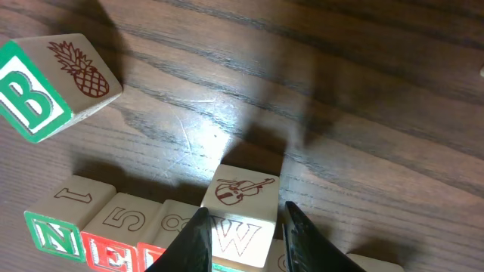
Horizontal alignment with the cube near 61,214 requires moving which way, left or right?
left

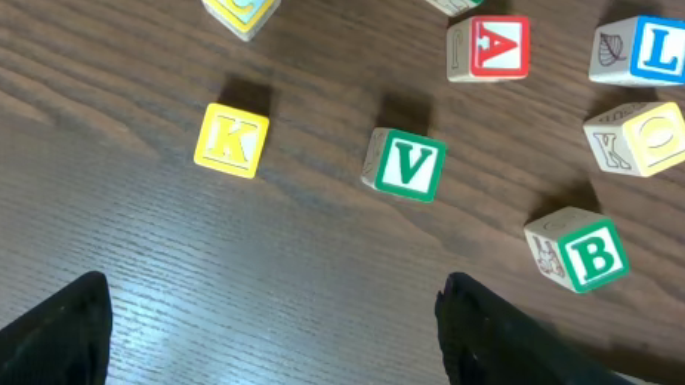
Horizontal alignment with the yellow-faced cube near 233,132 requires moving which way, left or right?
left

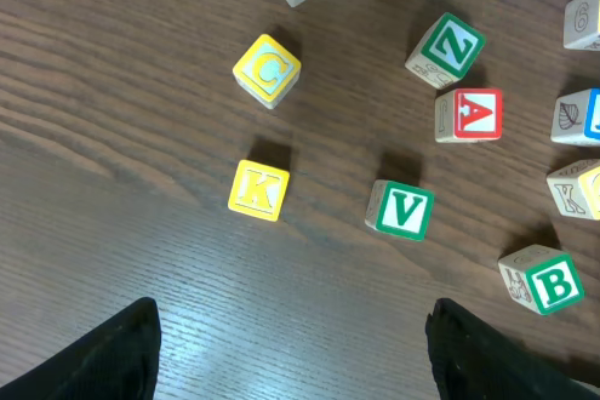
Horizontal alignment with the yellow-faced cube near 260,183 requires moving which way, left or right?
left

